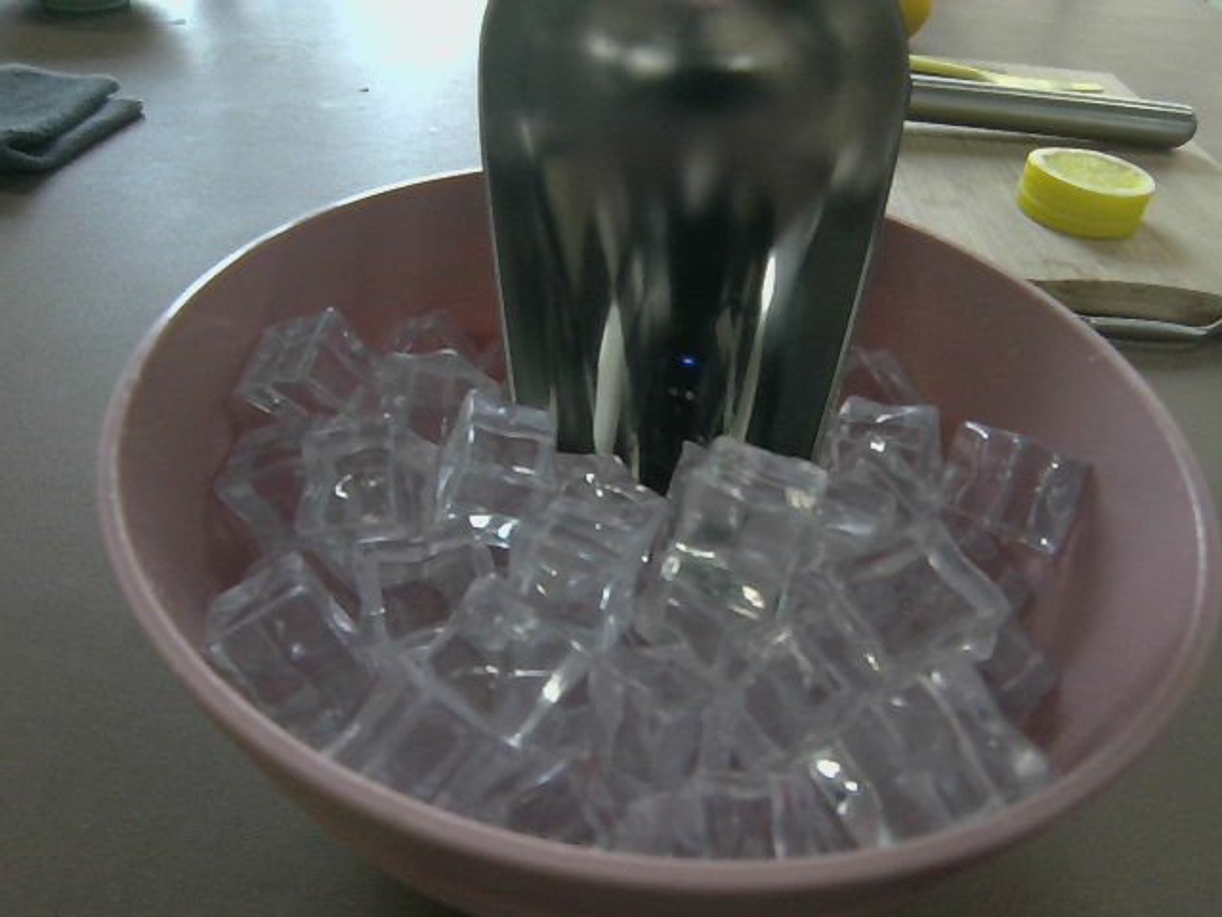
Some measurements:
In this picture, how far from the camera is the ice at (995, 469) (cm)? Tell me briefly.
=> Somewhere near 20.2 centimetres.
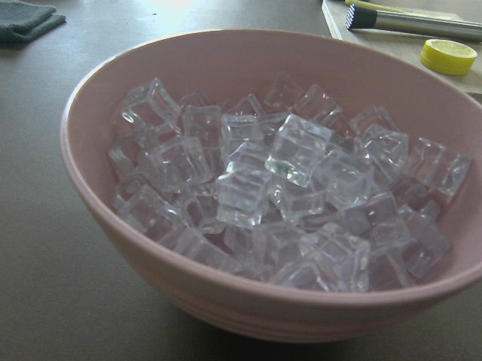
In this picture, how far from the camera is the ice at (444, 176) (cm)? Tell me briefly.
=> Somewhere near 18.3 centimetres.
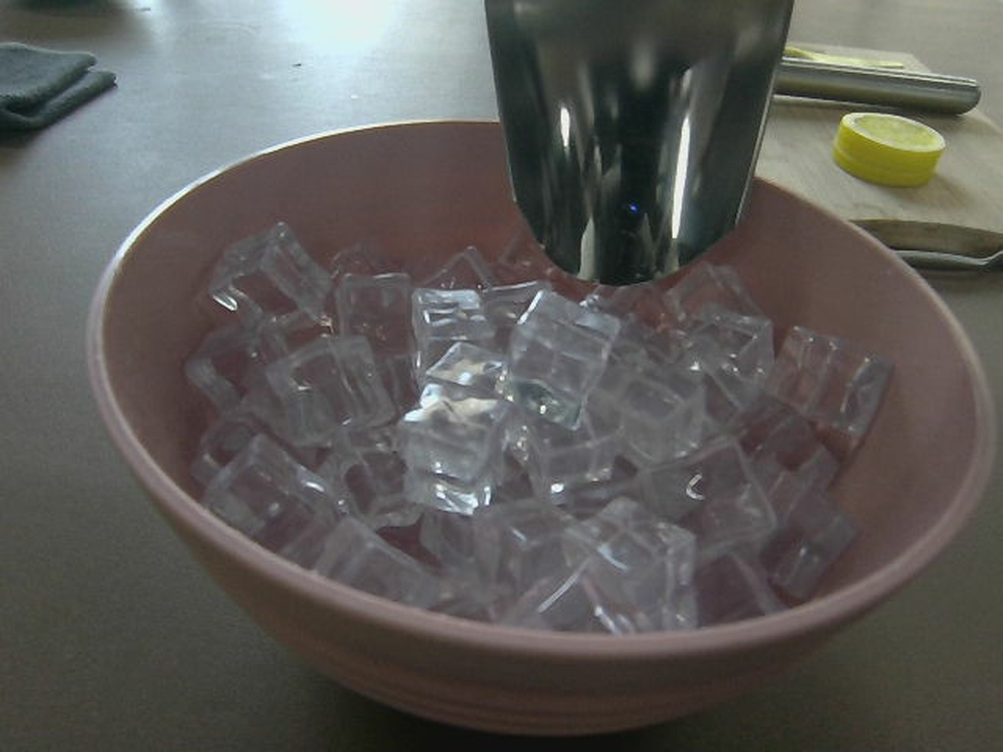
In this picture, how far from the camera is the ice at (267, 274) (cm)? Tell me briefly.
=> Somewhere near 20.1 centimetres.
